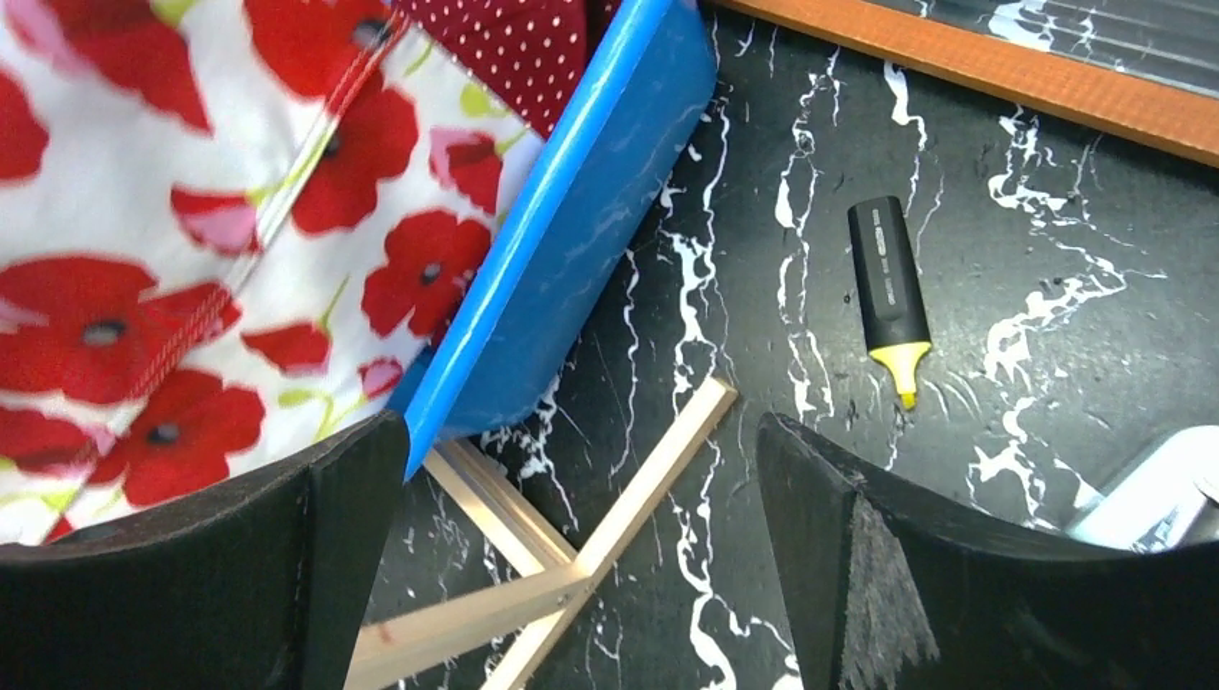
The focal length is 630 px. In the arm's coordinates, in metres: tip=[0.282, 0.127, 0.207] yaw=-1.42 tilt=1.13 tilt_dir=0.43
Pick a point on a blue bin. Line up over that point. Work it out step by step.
Blue bin: at (598, 135)
Where the gripper would land: (781, 444)
Error right in the image ≈ -0.035 m
Error up in the image ≈ 0.120 m
Image right, in the arm's axes = (cos(yaw), sin(yaw)) = (cos(-1.42), sin(-1.42)) = (0.150, -0.989)
Image up, in the arm's axes = (-sin(yaw), cos(yaw)) = (0.989, 0.150)
Move = error right × image right + error up × image up = -0.035 × (0.150, -0.989) + 0.120 × (0.989, 0.150) = (0.113, 0.053) m
New position = tip + move = (0.282, 0.127) + (0.113, 0.053) = (0.395, 0.180) m
Length of the move = √(0.113² + 0.053²) = 0.125 m
Lined up before the move (within 0.02 m)? 0.125 ≥ 0.02, so no
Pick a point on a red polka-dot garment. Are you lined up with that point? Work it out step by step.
Red polka-dot garment: at (539, 32)
Where the gripper would land: (781, 444)
Error right in the image ≈ -0.064 m
Error up in the image ≈ 0.177 m
Image right, in the arm's axes = (cos(yaw), sin(yaw)) = (cos(-1.42), sin(-1.42)) = (0.150, -0.989)
Image up, in the arm's axes = (-sin(yaw), cos(yaw)) = (0.989, 0.150)
Move = error right × image right + error up × image up = -0.064 × (0.150, -0.989) + 0.177 × (0.989, 0.150) = (0.165, 0.090) m
New position = tip + move = (0.282, 0.127) + (0.165, 0.090) = (0.447, 0.217) m
Length of the move = √(0.165² + 0.090²) = 0.188 m
Lined up (within 0.02 m)? 0.188 ≥ 0.02, so no
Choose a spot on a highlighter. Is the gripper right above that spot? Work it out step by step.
Highlighter: at (881, 252)
Where the gripper would land: (781, 444)
Error right in the image ≈ 0.056 m
Error up in the image ≈ 0.088 m
Image right, in the arm's axes = (cos(yaw), sin(yaw)) = (cos(-1.42), sin(-1.42)) = (0.150, -0.989)
Image up, in the arm's axes = (-sin(yaw), cos(yaw)) = (0.989, 0.150)
Move = error right × image right + error up × image up = 0.056 × (0.150, -0.989) + 0.088 × (0.989, 0.150) = (0.095, -0.042) m
New position = tip + move = (0.282, 0.127) + (0.095, -0.042) = (0.377, 0.085) m
Length of the move = √(0.095² + (-0.042)²) = 0.104 m
Lined up (within 0.02 m)? 0.104 ≥ 0.02, so no
